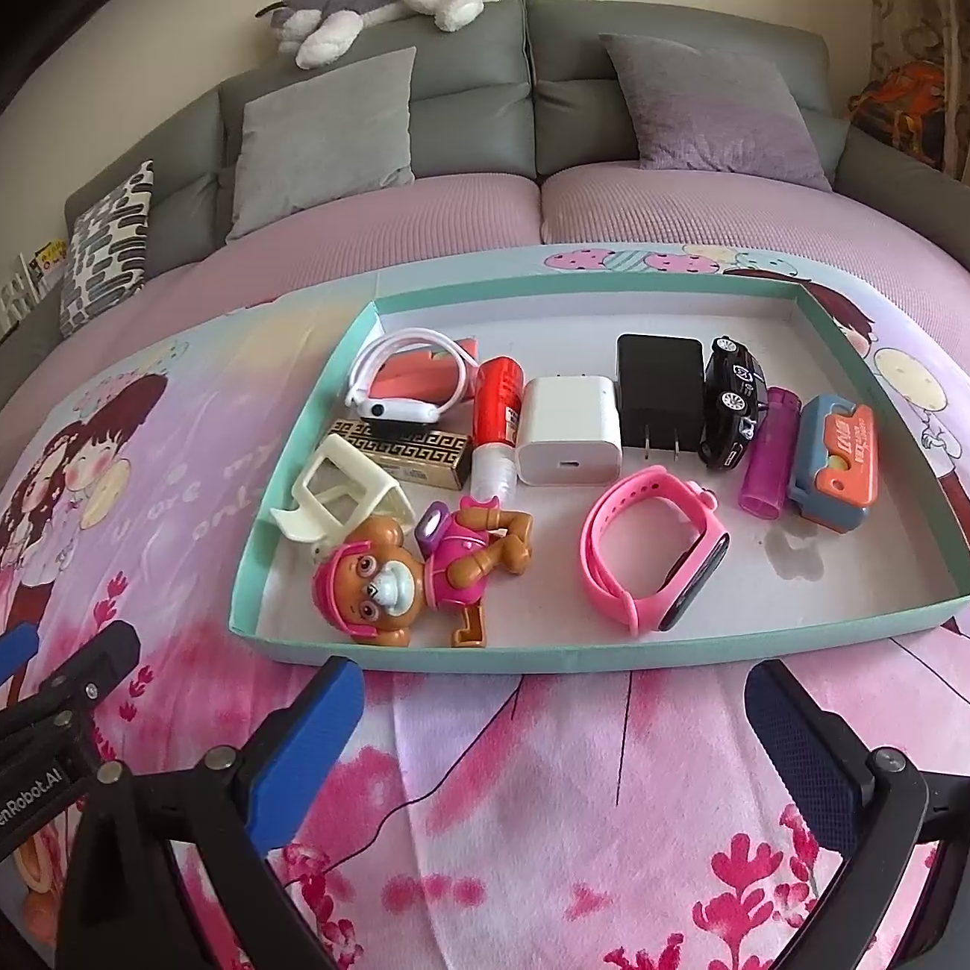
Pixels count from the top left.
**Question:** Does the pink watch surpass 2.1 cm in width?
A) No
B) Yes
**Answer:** B

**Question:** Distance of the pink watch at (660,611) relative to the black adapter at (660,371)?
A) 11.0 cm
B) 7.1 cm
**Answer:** A

